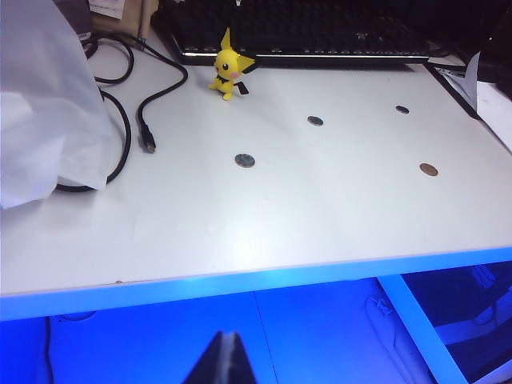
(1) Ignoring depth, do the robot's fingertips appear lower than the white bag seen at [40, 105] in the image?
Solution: Yes.
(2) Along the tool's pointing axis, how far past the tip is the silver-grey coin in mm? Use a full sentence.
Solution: The forward offset of the silver-grey coin from the gripper's fingertips along the gripper's axis is 242 millimeters.
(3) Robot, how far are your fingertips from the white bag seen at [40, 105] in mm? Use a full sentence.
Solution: The distance separating the white bag from the fingertips is 265 millimeters.
